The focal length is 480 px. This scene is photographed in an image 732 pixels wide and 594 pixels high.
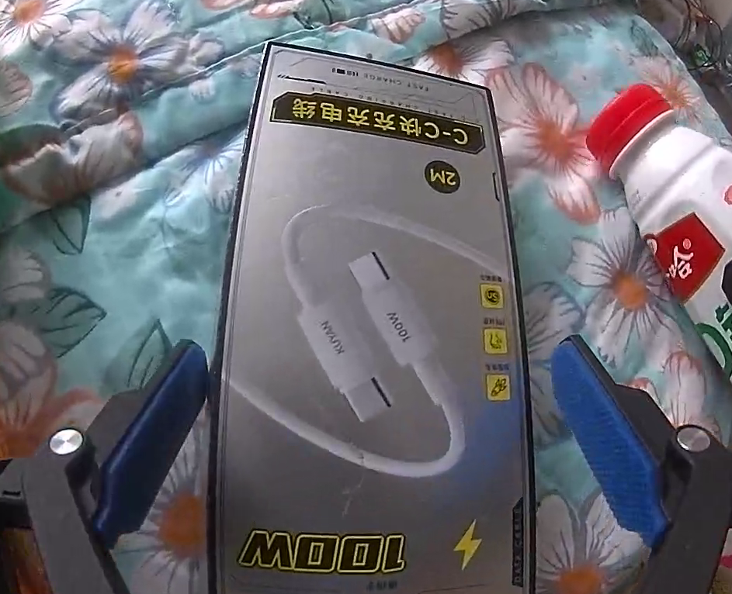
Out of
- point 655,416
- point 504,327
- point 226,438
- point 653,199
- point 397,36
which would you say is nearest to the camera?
point 655,416

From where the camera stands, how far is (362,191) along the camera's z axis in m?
0.127

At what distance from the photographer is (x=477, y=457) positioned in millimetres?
112

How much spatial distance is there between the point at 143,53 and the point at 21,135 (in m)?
0.057

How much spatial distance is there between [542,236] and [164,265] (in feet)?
0.429

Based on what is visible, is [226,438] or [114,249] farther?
[114,249]

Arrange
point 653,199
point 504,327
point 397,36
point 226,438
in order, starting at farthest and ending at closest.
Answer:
1. point 397,36
2. point 653,199
3. point 504,327
4. point 226,438

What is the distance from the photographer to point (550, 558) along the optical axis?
131 millimetres

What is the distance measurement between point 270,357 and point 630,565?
0.145m

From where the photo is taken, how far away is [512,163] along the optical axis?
0.173 metres

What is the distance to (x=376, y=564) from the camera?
0.326ft

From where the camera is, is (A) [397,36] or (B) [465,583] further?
(A) [397,36]

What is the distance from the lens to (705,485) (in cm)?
6.0

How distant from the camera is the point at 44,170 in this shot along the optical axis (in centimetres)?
13.3

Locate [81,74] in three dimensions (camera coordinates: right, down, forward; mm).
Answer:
(-109, -78, 141)

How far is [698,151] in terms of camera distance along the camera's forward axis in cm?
13.8

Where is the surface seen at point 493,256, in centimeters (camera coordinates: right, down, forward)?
(3.6, -1.1, 13.0)

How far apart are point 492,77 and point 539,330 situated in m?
0.109

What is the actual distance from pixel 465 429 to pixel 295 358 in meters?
0.045

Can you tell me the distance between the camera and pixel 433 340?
0.391 ft

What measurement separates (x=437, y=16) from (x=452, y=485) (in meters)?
0.182

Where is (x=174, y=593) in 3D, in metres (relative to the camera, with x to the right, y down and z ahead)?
(-0.054, 0.088, 0.110)

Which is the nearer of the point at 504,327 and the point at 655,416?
the point at 655,416
